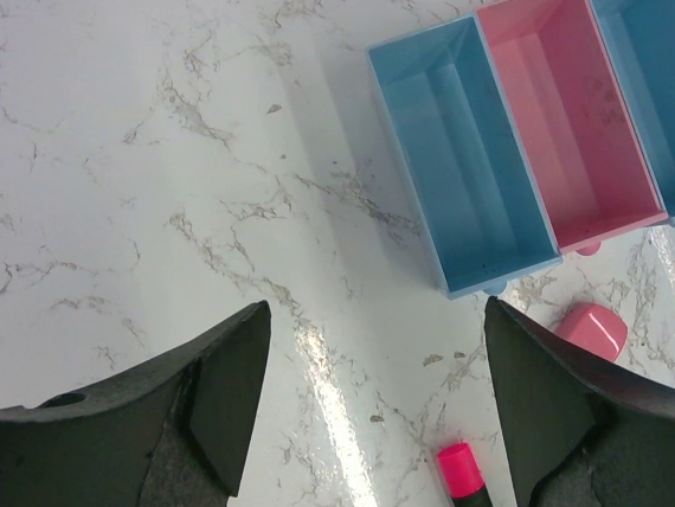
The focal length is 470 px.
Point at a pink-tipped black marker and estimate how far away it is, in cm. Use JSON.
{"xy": [467, 488], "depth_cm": 33.9}
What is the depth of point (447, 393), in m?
0.358
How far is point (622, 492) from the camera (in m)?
0.065
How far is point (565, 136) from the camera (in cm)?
36.4
